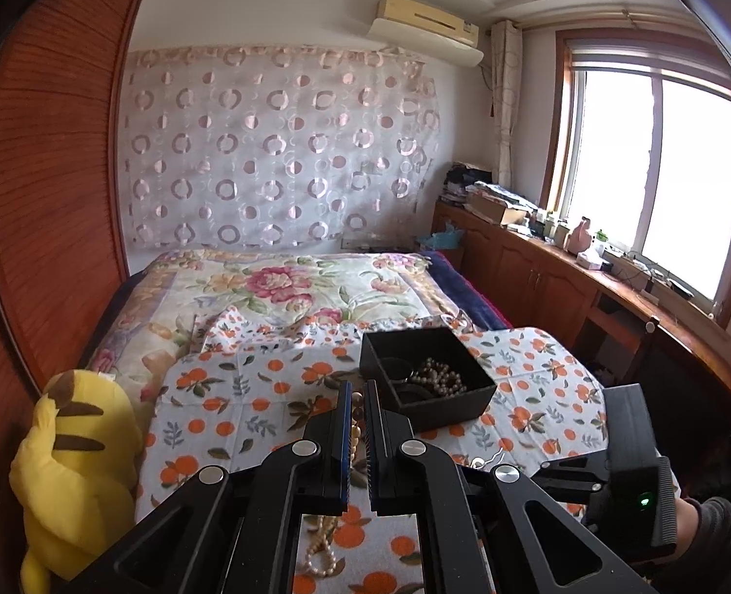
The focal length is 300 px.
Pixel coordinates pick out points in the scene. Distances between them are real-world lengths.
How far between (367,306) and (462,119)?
76.16 inches

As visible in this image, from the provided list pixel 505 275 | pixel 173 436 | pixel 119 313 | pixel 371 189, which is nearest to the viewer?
pixel 173 436

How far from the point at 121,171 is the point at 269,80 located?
46.63 inches

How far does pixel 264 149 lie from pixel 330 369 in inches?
73.21

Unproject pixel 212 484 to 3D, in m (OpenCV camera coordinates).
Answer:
(-0.039, 0.047, 0.058)

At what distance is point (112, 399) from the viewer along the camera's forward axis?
353mm

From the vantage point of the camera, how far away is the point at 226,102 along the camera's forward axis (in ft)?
4.968

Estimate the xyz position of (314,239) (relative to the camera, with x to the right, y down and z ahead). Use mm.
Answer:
(-373, -430, 2189)

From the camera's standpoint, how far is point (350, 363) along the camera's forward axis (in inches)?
16.10

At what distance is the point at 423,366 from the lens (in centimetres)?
39.7

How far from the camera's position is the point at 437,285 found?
137.1 cm

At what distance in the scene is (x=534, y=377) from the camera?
421 mm

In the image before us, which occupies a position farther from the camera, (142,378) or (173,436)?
(142,378)

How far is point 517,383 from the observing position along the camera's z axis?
403 millimetres

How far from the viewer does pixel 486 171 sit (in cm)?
206.4

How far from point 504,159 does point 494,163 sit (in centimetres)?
10.8

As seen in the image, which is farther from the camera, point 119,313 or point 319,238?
point 319,238

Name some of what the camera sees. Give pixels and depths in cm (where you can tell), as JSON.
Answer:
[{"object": "bed", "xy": [280, 285], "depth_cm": 116.7}, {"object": "black box", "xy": [427, 373], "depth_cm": 37.6}, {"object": "yellow plush toy", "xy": [73, 476]}, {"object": "pearl necklace", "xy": [323, 551]}, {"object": "wooden wardrobe", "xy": [51, 178]}]
